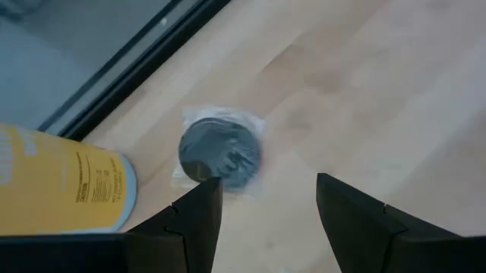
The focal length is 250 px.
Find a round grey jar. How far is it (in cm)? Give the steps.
Position in the image: (220, 150)
Edges: (180, 141), (261, 155)
Span in pixels = √((261 - 180)² + (155 - 141)²) = 82 px
Physical span ≈ 9.6 cm
Distance from the camera = focal length × physical span / span in pixels = 250 × 9.6 / 82 = 29.3 cm
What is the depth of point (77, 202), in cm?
21.9
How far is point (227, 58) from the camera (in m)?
0.31
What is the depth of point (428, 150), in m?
0.23
